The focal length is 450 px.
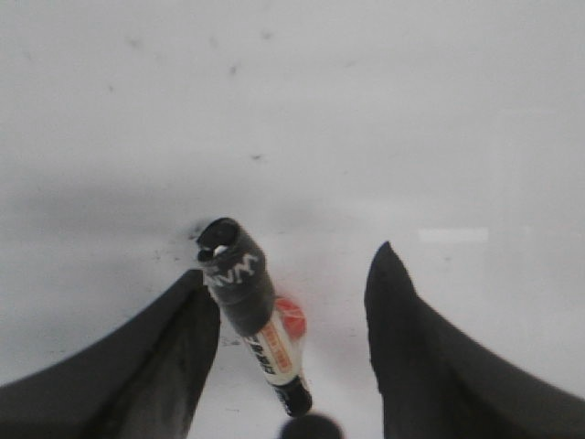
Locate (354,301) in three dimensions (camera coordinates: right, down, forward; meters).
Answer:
(0.027, 0.045, 0.199)

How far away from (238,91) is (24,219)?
0.10 metres

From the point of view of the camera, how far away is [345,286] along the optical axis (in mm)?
194

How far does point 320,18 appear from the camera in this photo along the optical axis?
0.13 m

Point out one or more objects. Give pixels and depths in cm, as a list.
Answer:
- black-capped marker [251,311]: 14.2 cm

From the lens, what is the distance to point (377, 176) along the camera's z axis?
161 millimetres

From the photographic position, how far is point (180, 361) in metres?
0.09

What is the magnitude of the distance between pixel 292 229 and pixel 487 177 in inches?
2.92

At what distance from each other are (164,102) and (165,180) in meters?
0.03

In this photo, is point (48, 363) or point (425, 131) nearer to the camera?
point (425, 131)

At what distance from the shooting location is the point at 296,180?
6.36 inches

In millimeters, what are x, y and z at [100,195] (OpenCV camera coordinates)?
(-71, -1, 165)

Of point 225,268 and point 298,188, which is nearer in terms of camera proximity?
point 225,268

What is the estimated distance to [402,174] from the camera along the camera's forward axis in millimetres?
161

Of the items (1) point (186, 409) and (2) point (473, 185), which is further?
(2) point (473, 185)

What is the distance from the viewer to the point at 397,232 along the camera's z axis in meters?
0.18

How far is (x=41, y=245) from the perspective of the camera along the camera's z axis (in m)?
0.18

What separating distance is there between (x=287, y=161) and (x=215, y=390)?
0.449 feet
